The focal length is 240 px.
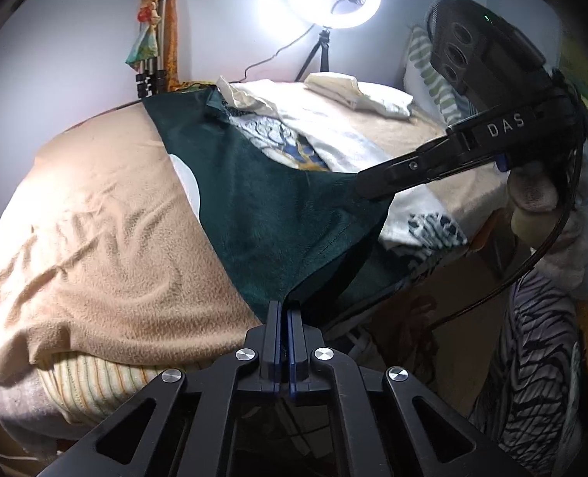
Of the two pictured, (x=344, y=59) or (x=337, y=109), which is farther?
(x=344, y=59)

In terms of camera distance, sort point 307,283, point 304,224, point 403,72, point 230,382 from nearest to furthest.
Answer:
1. point 230,382
2. point 307,283
3. point 304,224
4. point 403,72

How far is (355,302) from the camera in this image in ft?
0.457

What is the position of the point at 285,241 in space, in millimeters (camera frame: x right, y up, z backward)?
(-6, -2, -156)

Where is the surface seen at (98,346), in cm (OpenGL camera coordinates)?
(-11.3, -6.3, -9.1)

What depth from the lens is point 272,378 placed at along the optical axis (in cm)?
6.9

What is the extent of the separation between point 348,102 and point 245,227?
438 mm

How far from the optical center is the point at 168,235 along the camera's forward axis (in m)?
0.158

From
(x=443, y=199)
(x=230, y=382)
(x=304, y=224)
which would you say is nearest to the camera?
(x=230, y=382)

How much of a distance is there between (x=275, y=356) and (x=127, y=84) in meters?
0.646

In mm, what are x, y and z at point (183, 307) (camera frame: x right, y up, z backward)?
(-64, -40, -123)

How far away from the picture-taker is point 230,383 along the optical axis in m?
0.060

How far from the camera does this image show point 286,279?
138 millimetres

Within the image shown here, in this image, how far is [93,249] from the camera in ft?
0.444

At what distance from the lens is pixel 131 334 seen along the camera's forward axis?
0.104m

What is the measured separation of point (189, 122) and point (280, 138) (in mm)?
137

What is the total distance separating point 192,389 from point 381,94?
0.633m

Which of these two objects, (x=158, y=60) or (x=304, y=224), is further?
(x=158, y=60)

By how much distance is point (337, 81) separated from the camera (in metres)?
0.435

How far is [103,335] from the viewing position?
0.319 ft

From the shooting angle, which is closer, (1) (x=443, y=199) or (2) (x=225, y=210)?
(2) (x=225, y=210)

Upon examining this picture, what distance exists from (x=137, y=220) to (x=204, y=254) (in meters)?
0.073

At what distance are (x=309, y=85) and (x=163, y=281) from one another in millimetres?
565
